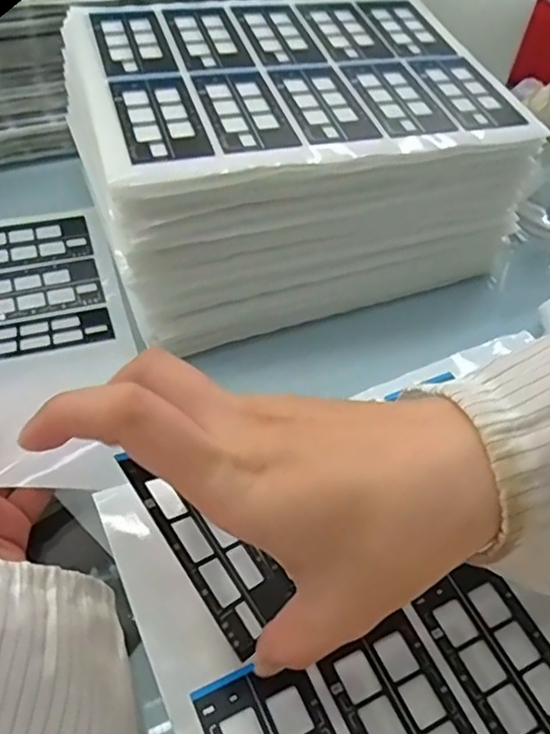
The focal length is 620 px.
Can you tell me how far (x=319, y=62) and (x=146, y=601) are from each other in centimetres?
35.3

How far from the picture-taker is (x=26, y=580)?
240mm

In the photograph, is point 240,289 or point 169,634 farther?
point 240,289

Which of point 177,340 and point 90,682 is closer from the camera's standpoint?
point 90,682

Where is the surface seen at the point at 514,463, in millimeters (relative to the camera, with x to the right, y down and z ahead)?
(66, 26, 167)

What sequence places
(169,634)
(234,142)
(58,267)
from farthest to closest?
(58,267) → (234,142) → (169,634)

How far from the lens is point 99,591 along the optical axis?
0.265 m

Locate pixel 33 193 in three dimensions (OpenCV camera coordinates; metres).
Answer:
(-0.190, -0.136, 0.495)

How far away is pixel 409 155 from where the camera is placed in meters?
0.363

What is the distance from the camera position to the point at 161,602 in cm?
25.8

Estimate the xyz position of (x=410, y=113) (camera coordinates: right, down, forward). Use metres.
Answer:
(0.085, -0.158, 0.392)

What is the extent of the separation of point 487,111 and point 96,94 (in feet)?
0.802

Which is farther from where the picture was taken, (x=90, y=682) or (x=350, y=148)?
(x=350, y=148)

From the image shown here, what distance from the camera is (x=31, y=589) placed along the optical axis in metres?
0.239

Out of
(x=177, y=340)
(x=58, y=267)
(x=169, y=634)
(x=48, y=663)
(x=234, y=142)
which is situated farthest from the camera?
(x=58, y=267)

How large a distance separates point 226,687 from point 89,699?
0.170 ft

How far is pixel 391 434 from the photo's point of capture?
18.5cm

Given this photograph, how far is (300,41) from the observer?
44.5 cm

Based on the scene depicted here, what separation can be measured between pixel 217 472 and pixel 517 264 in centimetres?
38.6

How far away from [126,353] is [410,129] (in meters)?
0.220

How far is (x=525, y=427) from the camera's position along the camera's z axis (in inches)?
6.81

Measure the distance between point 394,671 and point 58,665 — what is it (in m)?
0.133

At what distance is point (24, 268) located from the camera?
44.0cm
